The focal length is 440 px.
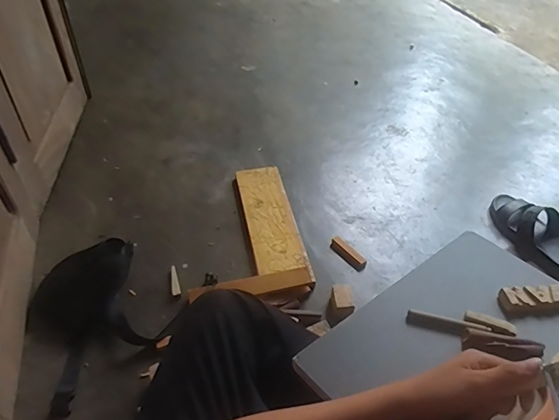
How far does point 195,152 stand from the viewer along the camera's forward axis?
1316 millimetres

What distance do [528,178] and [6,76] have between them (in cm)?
139.6

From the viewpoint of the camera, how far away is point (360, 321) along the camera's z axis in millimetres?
573

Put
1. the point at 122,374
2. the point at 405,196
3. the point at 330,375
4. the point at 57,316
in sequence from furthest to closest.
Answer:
the point at 405,196 > the point at 57,316 > the point at 122,374 > the point at 330,375

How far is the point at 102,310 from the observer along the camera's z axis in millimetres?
846

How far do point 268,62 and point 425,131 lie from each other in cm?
75.5

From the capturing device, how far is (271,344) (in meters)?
0.639

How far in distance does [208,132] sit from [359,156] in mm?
462

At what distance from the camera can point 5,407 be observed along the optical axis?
0.699 metres

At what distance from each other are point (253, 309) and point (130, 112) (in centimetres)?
102.5

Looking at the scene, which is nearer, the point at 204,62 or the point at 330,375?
the point at 330,375

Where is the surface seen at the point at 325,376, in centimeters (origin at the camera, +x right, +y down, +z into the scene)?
(5.6, 20.3, 51.6)

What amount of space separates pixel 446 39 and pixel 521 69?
1.383ft

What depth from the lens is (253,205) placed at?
1093 millimetres

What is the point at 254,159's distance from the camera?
128.0 centimetres

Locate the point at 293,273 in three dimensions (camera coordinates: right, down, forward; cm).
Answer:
(2.9, 13.2, 89.3)

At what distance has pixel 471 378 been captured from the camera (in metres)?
0.422

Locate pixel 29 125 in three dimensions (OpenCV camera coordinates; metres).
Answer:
(-0.594, -0.198, 1.100)

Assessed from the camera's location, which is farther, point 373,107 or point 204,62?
point 204,62

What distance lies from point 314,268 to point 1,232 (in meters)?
0.628

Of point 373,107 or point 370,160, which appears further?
point 373,107

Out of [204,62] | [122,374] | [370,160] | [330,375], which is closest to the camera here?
[330,375]

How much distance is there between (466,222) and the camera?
43.86 inches
